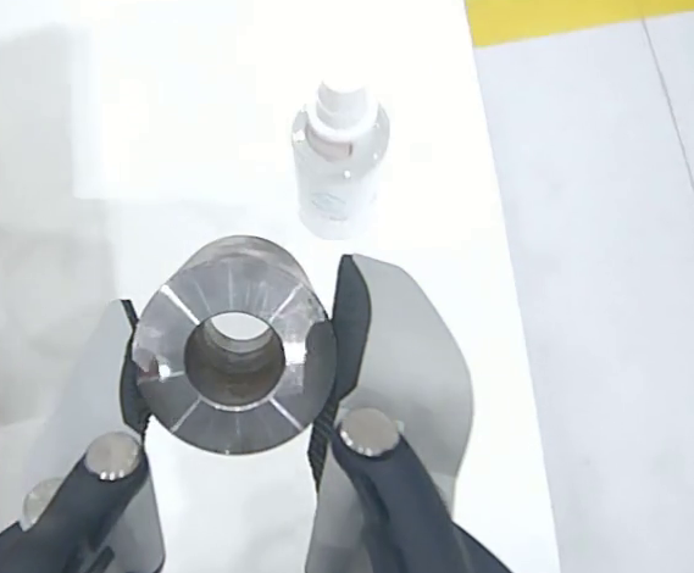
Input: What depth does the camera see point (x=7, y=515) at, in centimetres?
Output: Approx. 30.3 centimetres.
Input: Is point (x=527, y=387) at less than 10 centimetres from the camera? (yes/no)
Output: No.
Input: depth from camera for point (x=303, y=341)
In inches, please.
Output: Approx. 4.4 inches.
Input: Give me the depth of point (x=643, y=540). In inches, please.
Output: Approx. 34.3 inches.
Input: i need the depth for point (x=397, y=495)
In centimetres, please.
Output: Approx. 8.2 centimetres.
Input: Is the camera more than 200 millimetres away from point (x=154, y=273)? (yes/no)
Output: Yes.
